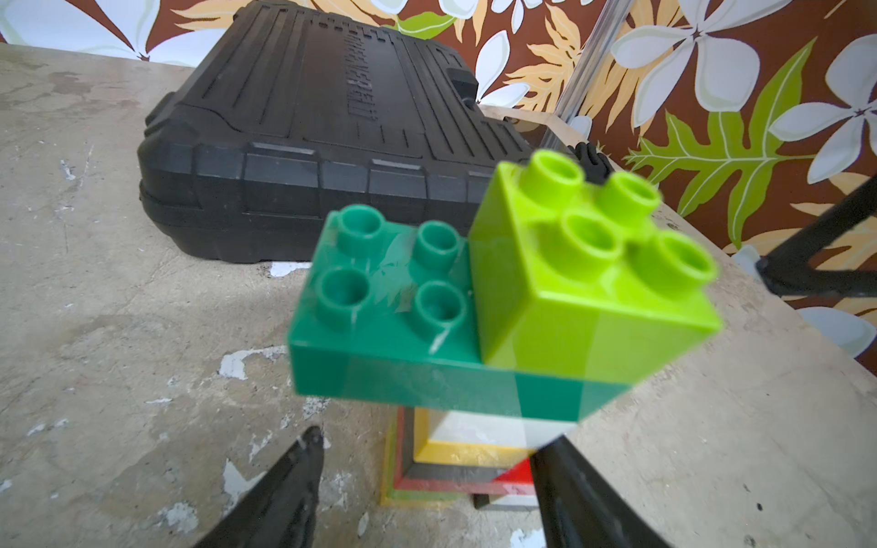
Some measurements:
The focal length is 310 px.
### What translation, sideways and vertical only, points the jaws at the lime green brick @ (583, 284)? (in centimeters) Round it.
right 2 / up 7

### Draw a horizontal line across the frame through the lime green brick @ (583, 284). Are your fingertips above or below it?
below

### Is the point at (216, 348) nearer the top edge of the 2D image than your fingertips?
yes

